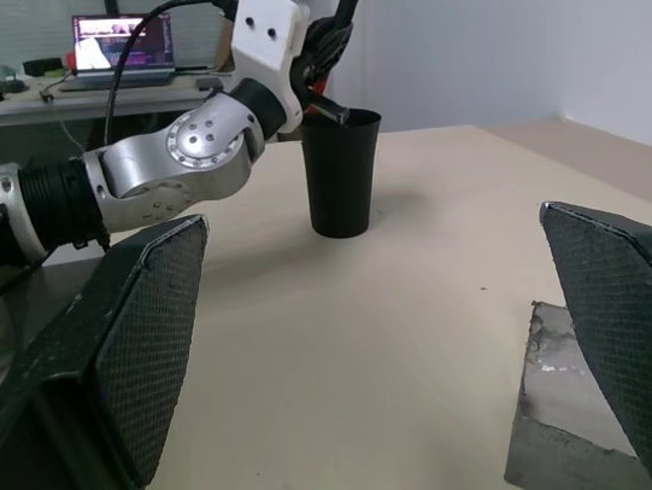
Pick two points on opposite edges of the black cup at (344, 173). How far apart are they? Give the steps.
True span ≈ 6.5 cm
Edge pixels: (306, 173), (373, 173)
Span in pixels = 373 - 306 = 67 px
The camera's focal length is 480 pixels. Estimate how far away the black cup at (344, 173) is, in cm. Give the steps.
Distance = focal length × true span / span in pixels = 480 × 6.5 / 67 = 46.6 cm
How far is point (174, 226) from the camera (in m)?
0.09
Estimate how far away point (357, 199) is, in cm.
45.9
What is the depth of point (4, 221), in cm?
28.9
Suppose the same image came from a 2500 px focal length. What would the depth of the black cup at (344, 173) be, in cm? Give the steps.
Distance = focal length × true span / span in pixels = 2500 × 6.5 / 67 = 242.5 cm
